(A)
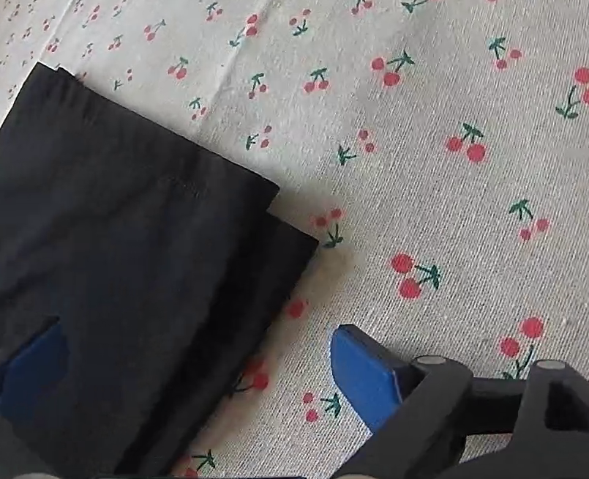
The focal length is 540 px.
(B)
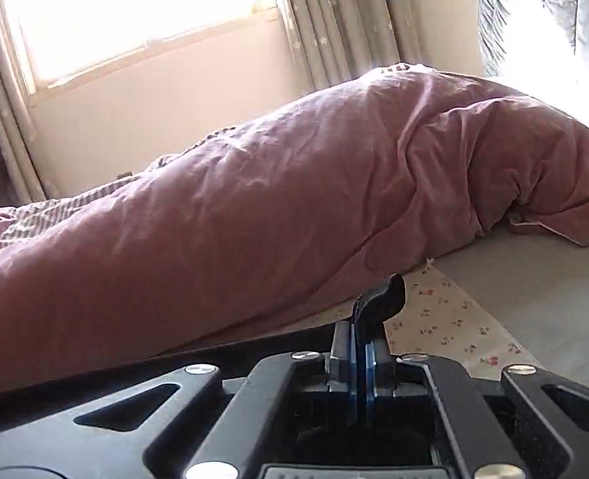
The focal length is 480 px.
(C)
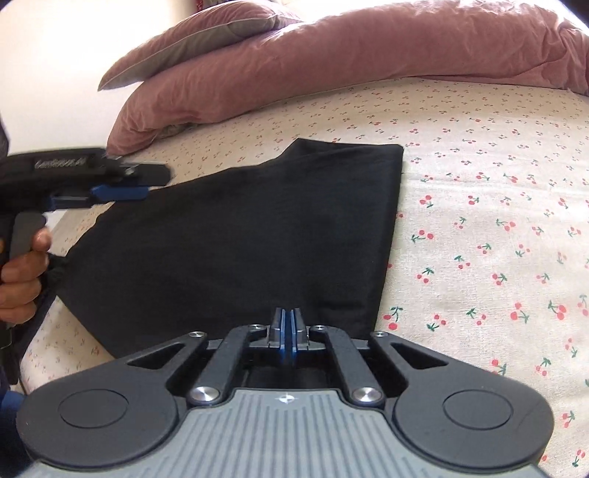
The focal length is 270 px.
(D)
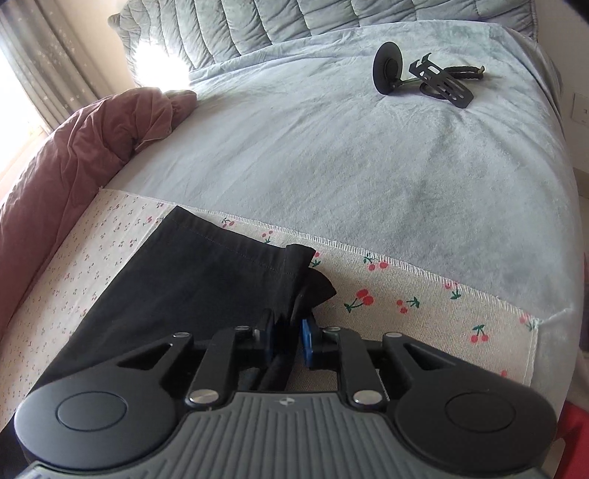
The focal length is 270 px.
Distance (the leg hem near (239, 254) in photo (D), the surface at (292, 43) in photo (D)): 63.9 centimetres
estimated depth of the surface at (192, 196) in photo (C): 33.9 centimetres
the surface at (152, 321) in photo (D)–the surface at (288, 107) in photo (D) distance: 35.0 centimetres
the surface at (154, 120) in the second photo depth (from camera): 229.2 centimetres
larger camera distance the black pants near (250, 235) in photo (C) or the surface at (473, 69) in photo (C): the surface at (473, 69) in photo (C)
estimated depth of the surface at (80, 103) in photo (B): 222.5 centimetres
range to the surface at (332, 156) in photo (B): 62.8 centimetres
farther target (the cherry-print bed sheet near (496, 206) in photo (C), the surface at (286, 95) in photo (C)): the surface at (286, 95) in photo (C)
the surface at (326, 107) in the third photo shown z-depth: 44.4 centimetres
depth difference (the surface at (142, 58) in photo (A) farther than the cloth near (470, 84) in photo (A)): 9.6 centimetres
